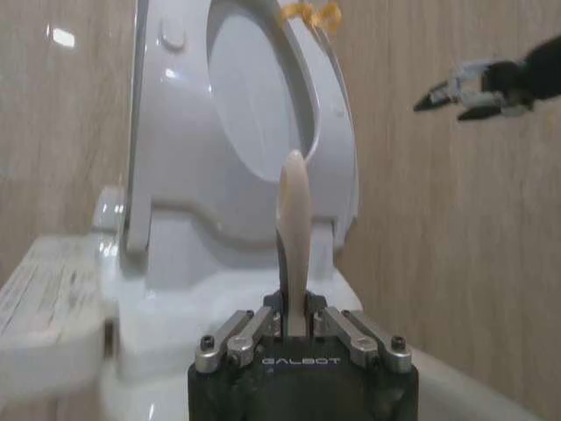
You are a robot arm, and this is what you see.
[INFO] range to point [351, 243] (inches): 36.1
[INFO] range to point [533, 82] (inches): 12.4
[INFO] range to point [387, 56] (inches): 33.0
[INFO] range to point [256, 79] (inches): 20.9
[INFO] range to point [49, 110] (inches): 23.1
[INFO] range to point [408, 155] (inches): 30.3
